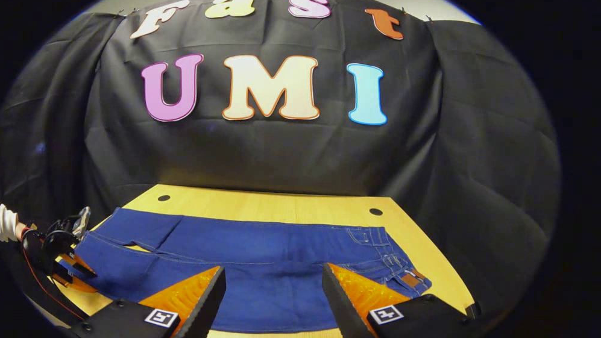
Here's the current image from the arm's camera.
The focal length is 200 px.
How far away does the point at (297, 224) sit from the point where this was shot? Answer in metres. 0.549 metres
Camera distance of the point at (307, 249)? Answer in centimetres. 44.1 centimetres
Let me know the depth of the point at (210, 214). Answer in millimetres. 553 millimetres
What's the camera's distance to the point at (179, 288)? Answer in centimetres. 8.5 centimetres
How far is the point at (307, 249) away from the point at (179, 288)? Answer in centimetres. 39.4 centimetres
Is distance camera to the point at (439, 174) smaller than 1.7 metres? yes
